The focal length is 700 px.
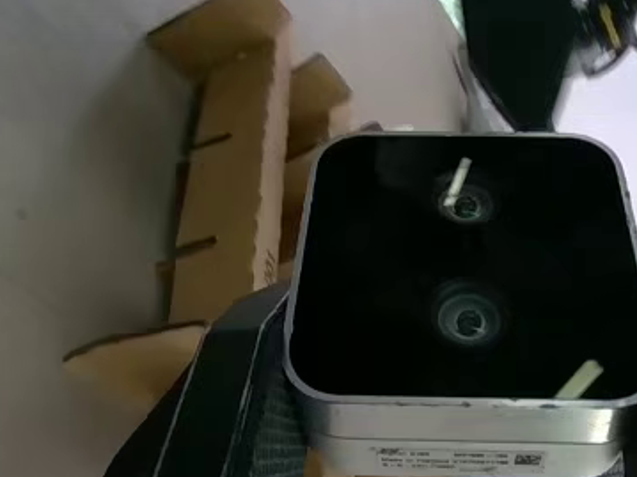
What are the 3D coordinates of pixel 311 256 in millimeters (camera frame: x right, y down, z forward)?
(-1, 2, 94)

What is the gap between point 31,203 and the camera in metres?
0.21

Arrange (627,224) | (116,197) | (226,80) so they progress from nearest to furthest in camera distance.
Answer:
1. (627,224)
2. (116,197)
3. (226,80)

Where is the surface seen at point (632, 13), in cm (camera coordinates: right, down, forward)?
(28.5, -20.5, 61.3)

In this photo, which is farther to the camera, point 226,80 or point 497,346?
point 226,80

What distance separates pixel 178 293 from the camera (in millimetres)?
228

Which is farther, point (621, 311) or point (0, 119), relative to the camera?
point (0, 119)

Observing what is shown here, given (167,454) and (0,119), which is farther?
(0,119)

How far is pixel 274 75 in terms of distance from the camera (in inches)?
10.61

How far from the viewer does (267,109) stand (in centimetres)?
26.0

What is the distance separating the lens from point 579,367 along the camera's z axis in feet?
0.26

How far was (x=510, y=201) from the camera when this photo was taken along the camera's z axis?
95mm

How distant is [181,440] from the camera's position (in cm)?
6.6

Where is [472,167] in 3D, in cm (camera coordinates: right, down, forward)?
(2.2, -1.0, 9.9)

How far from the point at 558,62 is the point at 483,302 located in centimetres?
9.2

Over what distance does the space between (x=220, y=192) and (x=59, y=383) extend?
0.08m

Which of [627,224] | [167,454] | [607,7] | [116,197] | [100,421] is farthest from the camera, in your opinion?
[607,7]

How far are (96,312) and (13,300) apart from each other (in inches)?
1.08

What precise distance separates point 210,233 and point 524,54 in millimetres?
119

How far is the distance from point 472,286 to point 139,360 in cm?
12.9

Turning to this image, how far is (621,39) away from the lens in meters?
0.62

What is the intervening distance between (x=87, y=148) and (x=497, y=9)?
0.14 metres

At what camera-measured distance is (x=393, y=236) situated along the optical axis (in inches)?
3.70
